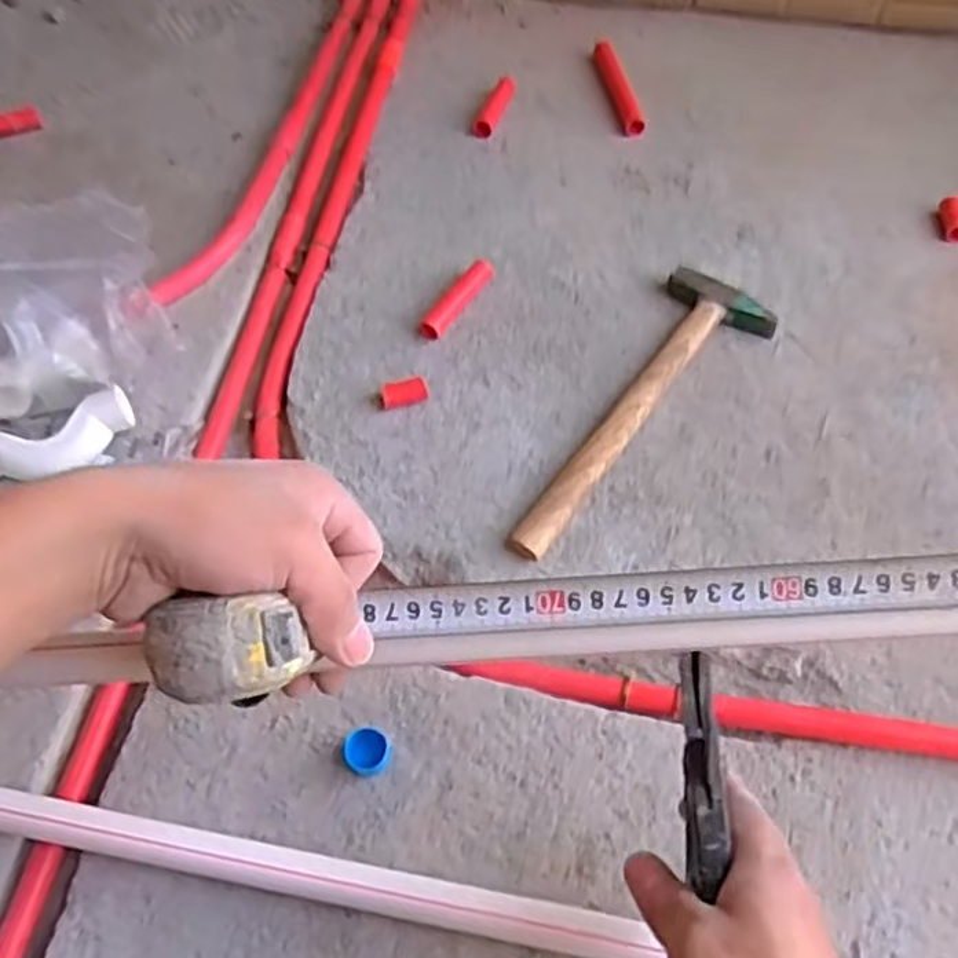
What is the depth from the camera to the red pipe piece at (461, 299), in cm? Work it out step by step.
Opposite edges: (488, 262), (423, 336)
True size parallel to the image plane ≈ 8.8 cm
Size in pixels = sqrt((488 - 423)^2 + (336 - 262)^2) = 98 px
Focal length ≈ 870 px
Distance from the camera = focal length * true size / size in pixels = 870 * 8.8 / 98 = 78.1 cm
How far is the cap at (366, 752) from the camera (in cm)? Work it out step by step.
Opposite edges: (340, 752), (391, 752)
True size parallel to the image plane ≈ 3.4 cm
Size in pixels = 391 - 340 = 51 px
Distance from the camera = focal length * true size / size in pixels = 870 * 3.4 / 51 = 58.0 cm
